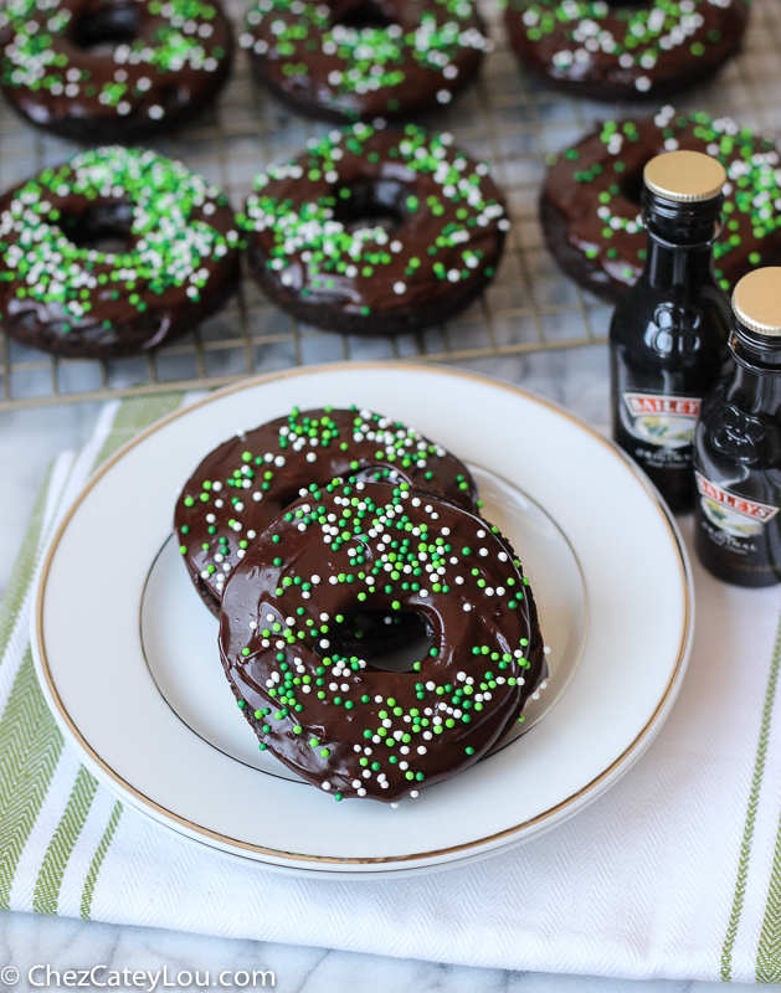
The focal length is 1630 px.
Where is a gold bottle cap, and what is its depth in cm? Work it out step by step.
Pixel: (684, 176)
Opposite edges: (643, 174), (725, 179)
Span in pixels = sqrt((725 - 643)**2 + (179 - 174)**2) = 82 px
True span ~ 2.2 cm
Depth = focal length * true span / span in pixels = 1630 * 2.2 / 82 = 43.7 cm
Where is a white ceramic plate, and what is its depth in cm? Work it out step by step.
Pixel: (188, 706)
Opposite edges: (39, 672), (689, 592)
Span in pixels = sqrt((689 - 39)**2 + (672 - 592)**2) = 655 px
True span ~ 19.4 cm
Depth = focal length * true span / span in pixels = 1630 * 19.4 / 655 = 48.3 cm
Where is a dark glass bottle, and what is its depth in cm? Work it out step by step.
Pixel: (672, 323)
Opposite edges: (667, 502), (687, 152)
Span in pixels = sqrt((687 - 667)**2 + (502 - 152)**2) = 351 px
True span ~ 10.4 cm
Depth = focal length * true span / span in pixels = 1630 * 10.4 / 351 = 48.3 cm
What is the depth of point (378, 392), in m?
0.540
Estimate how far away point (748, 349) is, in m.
0.433
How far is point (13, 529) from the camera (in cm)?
56.7
